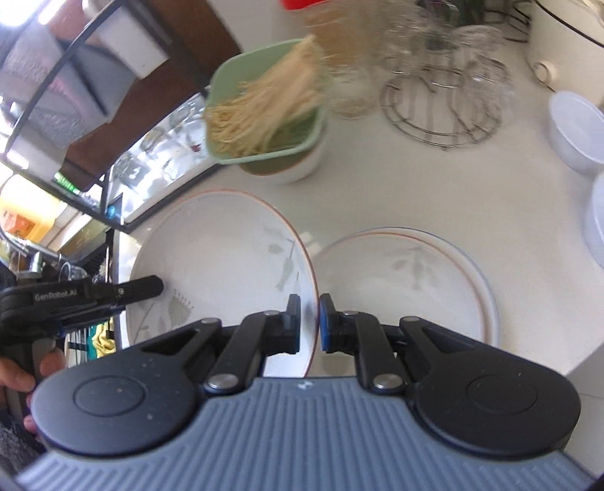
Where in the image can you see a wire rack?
(442, 110)

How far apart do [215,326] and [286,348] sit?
0.086 feet

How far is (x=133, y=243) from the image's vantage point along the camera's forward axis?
429mm

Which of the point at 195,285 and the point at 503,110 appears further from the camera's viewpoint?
the point at 503,110

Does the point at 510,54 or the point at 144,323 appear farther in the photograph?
the point at 510,54

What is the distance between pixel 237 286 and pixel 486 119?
34.9cm

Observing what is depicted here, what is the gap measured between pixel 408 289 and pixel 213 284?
172mm

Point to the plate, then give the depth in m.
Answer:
(223, 261), 0.192 m

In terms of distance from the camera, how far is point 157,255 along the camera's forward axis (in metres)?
0.201

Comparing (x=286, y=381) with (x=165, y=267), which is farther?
(x=165, y=267)

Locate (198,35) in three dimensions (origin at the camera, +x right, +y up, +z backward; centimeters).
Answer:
(-14.5, 26.6, -28.9)

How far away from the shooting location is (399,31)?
0.828 feet

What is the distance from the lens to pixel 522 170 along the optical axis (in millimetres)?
249

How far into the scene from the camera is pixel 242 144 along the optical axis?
0.900 ft

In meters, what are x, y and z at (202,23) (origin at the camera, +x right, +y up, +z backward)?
(-0.138, 0.280, -0.279)

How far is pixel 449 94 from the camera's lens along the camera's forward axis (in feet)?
1.035

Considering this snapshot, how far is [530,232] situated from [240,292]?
0.288 meters

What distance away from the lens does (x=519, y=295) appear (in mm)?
209

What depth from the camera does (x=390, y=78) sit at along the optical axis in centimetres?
34.8
